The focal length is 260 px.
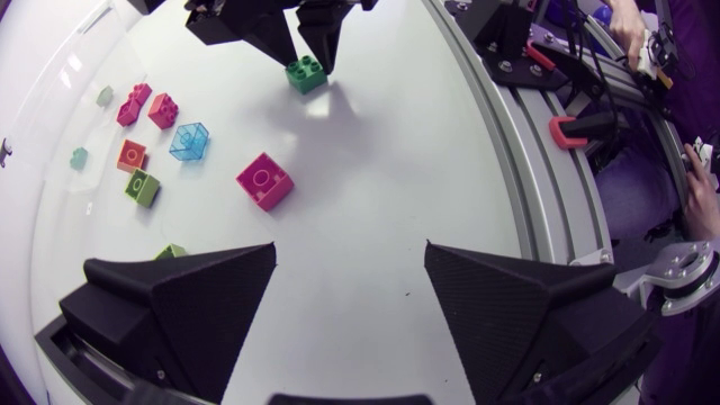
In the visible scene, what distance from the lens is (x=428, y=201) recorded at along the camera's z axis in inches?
7.46

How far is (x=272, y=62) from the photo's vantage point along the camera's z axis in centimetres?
27.5

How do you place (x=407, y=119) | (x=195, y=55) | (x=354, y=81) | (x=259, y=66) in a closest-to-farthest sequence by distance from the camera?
(x=407, y=119)
(x=354, y=81)
(x=259, y=66)
(x=195, y=55)

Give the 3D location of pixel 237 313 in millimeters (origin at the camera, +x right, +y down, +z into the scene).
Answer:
(-37, 44, 72)

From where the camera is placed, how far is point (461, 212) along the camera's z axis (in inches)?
7.23

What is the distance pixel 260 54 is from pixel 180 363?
1.085ft

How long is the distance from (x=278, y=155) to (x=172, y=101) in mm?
178

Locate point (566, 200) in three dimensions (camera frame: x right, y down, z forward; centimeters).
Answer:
(16.2, 1.3, 13.9)

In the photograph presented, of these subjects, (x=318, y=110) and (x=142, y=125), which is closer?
(x=318, y=110)

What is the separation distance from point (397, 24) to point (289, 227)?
0.292 metres

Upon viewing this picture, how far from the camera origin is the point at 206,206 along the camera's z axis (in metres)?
0.202

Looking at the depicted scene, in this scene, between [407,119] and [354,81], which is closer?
[407,119]

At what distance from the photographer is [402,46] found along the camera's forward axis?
270mm

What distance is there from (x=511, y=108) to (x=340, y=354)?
0.758 feet

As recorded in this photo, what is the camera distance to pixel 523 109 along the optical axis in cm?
17.9

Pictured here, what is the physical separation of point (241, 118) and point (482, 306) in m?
0.255

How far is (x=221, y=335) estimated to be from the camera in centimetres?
6.1

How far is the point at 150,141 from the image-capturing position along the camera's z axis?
245 millimetres

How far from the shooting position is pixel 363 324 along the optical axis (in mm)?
156

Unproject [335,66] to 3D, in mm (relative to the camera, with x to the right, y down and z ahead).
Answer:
(-15, -128, 260)

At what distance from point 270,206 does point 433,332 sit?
153 mm

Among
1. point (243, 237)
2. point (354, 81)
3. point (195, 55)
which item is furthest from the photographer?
point (195, 55)

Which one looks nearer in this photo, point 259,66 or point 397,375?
point 397,375
